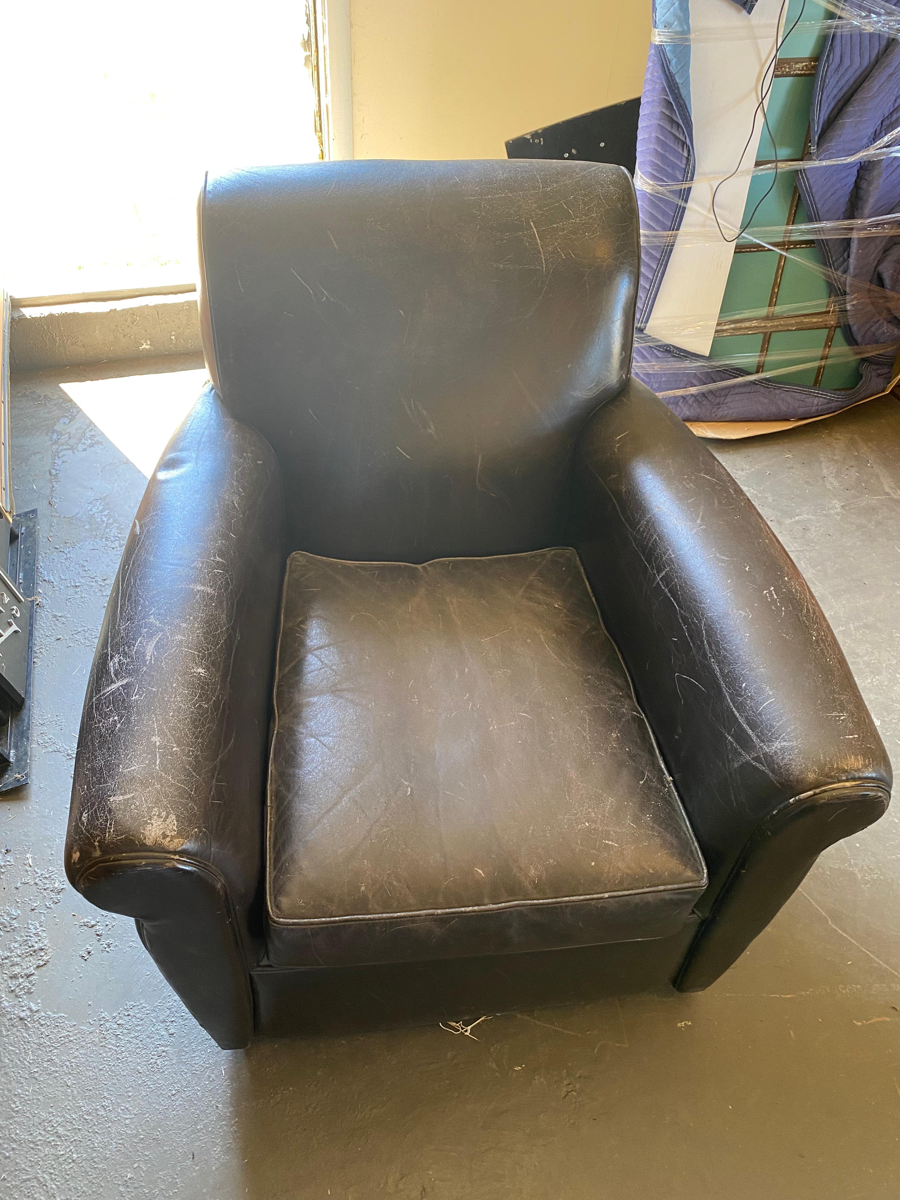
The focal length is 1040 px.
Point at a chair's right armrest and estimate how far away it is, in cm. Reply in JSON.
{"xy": [186, 715], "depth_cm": 116.5}
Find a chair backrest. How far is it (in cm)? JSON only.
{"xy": [420, 341], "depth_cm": 154.2}
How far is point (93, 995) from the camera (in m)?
1.556
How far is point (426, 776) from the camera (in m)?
1.332
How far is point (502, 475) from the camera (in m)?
1.630
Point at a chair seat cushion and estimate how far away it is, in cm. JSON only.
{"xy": [461, 768], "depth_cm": 134.2}
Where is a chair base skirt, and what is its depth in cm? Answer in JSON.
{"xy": [460, 988], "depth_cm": 139.4}
